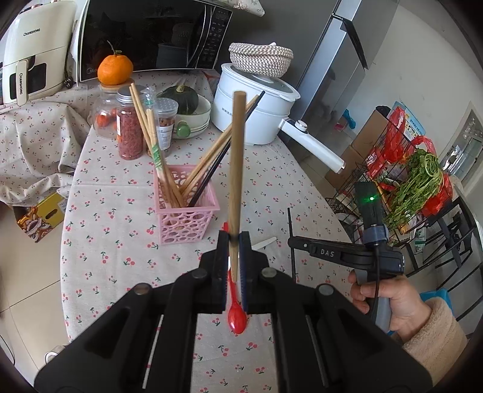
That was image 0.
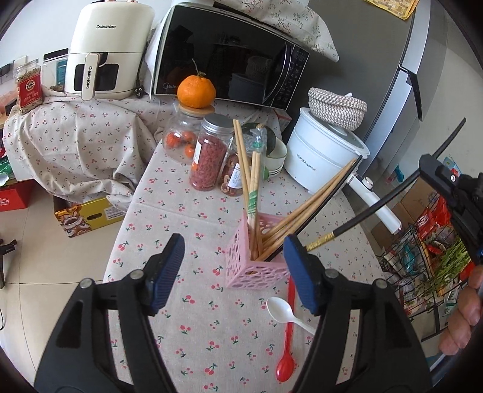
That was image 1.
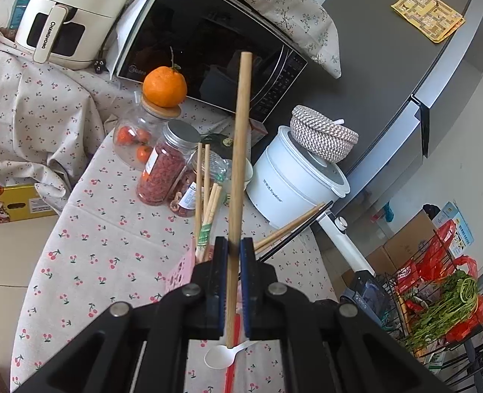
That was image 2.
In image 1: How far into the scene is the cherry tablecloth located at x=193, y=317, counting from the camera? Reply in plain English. The camera is 19.9 cm from the cherry tablecloth located at x=193, y=317.
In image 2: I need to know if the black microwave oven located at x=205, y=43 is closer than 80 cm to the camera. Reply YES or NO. YES
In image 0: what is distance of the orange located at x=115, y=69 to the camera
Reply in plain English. Roughly 26.0 cm from the viewpoint.
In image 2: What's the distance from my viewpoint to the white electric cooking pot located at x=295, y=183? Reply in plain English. 47.9 cm from the camera.
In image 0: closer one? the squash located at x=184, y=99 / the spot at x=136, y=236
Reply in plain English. That would be the spot at x=136, y=236.
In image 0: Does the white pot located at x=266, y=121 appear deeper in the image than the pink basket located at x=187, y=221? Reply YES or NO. YES
